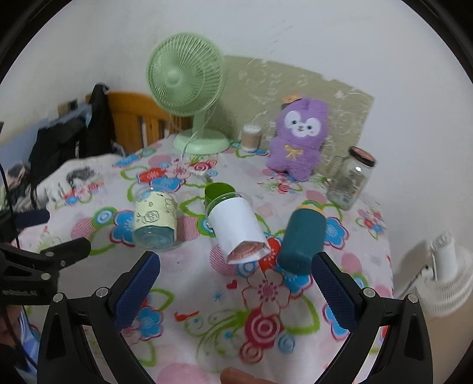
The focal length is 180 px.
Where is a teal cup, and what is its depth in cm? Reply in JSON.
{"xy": [303, 239], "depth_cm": 23.9}
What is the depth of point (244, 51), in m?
0.404
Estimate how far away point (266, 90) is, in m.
0.453
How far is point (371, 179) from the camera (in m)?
0.437
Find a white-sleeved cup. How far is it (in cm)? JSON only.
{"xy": [236, 227], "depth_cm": 22.6}
